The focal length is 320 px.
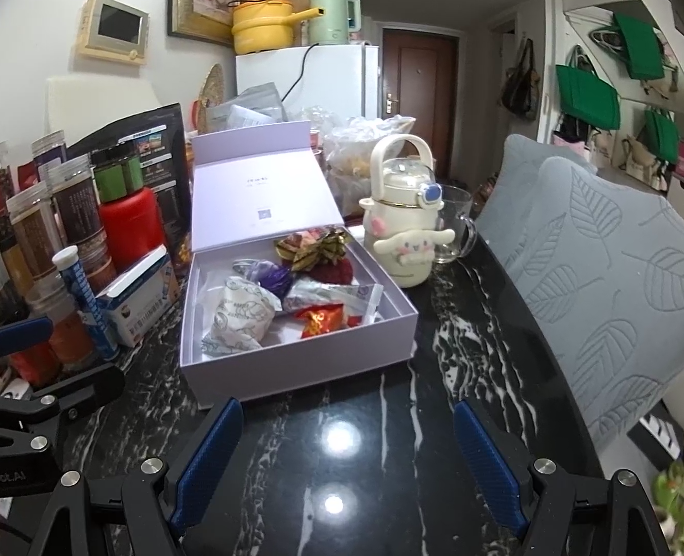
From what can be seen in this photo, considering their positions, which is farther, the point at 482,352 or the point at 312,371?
the point at 482,352

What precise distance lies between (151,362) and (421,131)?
400.7 centimetres

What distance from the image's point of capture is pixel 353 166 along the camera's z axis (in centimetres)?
58.0

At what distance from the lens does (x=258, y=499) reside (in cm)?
19.0

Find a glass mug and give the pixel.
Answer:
(451, 223)

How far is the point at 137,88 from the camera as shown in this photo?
0.548 m

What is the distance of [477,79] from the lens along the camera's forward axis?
2.718 m

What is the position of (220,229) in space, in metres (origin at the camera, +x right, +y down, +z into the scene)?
(-0.174, -0.072, 0.432)

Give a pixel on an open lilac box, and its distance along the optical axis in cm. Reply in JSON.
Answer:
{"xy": [304, 357], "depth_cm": 26.8}

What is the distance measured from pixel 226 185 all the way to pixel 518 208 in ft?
2.495

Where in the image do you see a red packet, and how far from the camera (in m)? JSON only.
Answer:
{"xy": [322, 319], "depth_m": 0.307}

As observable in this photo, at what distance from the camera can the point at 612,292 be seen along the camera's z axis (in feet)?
1.040

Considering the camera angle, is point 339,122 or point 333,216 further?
point 339,122

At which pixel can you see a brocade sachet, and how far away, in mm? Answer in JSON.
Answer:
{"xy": [312, 246], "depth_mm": 355}

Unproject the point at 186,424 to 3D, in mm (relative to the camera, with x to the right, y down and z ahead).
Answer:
(-145, 131, 245)

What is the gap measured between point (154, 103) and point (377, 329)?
770 millimetres

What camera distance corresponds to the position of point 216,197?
0.471 metres

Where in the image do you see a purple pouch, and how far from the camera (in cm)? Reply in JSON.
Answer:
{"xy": [273, 277], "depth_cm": 34.4}

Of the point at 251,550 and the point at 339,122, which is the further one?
the point at 339,122

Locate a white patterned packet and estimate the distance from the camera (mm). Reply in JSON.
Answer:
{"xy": [239, 316], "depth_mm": 291}

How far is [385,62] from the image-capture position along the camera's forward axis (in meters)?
3.191

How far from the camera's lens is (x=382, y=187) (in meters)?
0.354

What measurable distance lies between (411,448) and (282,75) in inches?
45.33
